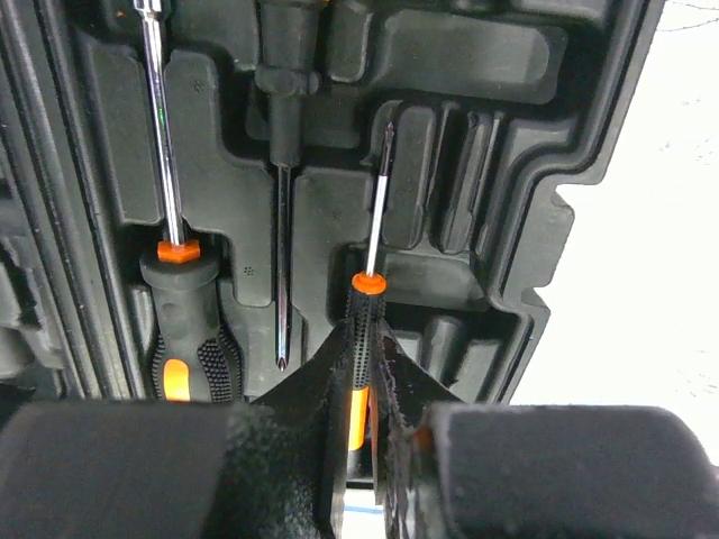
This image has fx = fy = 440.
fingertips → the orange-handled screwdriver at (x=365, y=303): 0.012 m
